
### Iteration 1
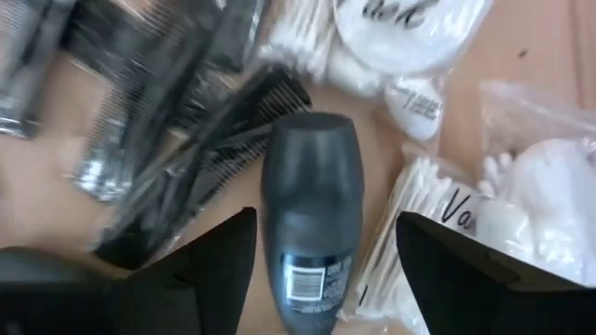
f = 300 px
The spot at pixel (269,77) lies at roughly 13.9 centimetres from the camera.
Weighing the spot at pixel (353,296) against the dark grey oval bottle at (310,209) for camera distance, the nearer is the dark grey oval bottle at (310,209).

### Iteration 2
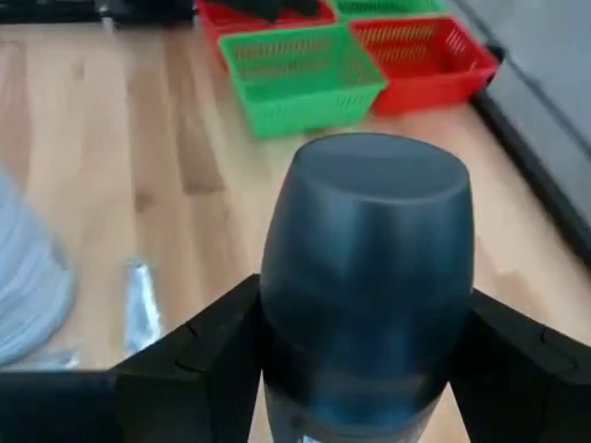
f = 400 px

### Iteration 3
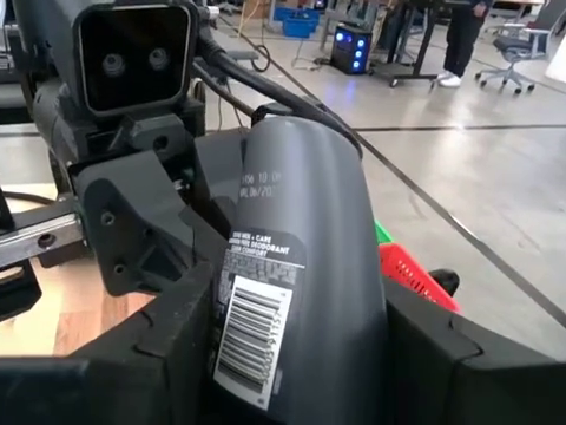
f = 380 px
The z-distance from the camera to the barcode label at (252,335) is 7.5 centimetres.
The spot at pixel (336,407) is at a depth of 7.0 centimetres.
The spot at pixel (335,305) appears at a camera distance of 7.4 centimetres.
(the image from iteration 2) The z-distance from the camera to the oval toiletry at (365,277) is 6.7 centimetres.

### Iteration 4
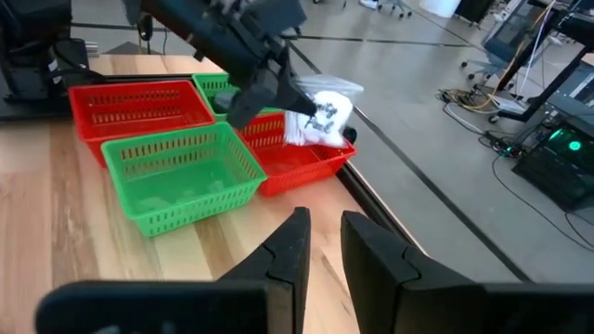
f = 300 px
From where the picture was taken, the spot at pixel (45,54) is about 37.4 centimetres away.
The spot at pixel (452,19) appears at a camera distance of 591.2 centimetres.

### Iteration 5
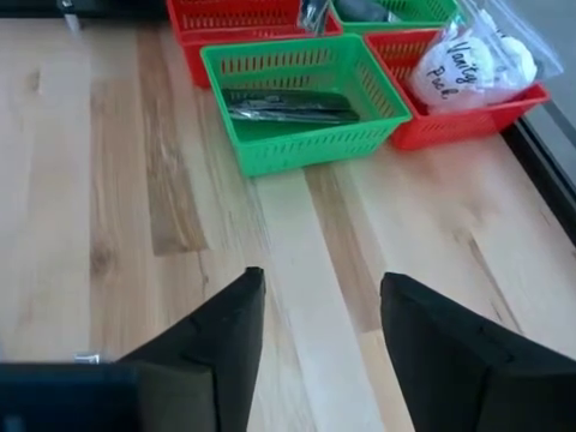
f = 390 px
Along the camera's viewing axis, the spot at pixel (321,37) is 35.6 centimetres out.
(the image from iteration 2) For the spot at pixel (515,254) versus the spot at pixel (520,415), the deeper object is the spot at pixel (515,254).

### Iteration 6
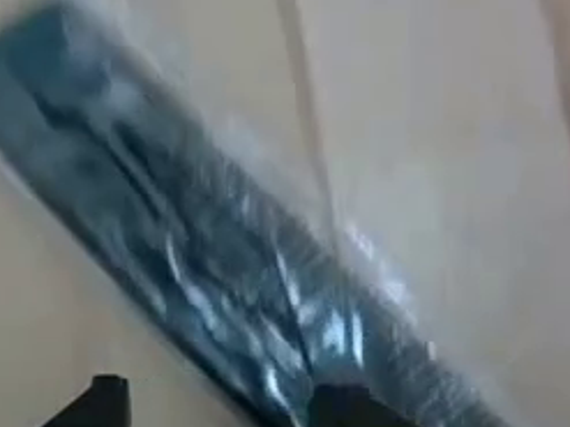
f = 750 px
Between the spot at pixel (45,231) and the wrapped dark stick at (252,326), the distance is 3.9 centimetres.
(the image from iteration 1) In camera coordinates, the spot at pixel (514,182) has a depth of 14.3 centimetres.
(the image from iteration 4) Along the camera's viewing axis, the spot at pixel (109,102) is 41.0 centimetres out.
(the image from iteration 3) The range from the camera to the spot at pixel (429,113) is 402.3 centimetres.
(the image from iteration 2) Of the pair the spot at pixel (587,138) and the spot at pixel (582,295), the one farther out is the spot at pixel (587,138).
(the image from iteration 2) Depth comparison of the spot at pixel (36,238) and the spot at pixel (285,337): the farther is the spot at pixel (36,238).
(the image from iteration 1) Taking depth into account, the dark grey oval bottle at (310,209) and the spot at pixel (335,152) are 2.3 centimetres apart.
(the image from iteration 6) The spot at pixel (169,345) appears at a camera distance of 12.3 centimetres.
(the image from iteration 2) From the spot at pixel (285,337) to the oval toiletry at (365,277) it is 2.2 centimetres.
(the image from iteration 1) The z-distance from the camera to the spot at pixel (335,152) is 11.0 centimetres.
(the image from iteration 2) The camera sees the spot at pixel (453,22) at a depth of 49.6 centimetres.
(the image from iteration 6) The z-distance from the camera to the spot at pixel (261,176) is 13.2 centimetres.
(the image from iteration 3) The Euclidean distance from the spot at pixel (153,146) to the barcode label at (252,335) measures 11.0 centimetres.
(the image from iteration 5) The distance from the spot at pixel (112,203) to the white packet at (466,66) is 32.8 centimetres.
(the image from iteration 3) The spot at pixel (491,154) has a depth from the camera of 336.9 centimetres.
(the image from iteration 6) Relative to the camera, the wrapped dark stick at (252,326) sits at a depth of 12.5 centimetres.
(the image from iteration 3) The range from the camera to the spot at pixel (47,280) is 43.0 centimetres.
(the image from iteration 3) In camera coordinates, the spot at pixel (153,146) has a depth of 15.9 centimetres.
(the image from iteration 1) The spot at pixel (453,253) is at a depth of 7.2 centimetres.
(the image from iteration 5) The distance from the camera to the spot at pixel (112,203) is 30.2 centimetres.
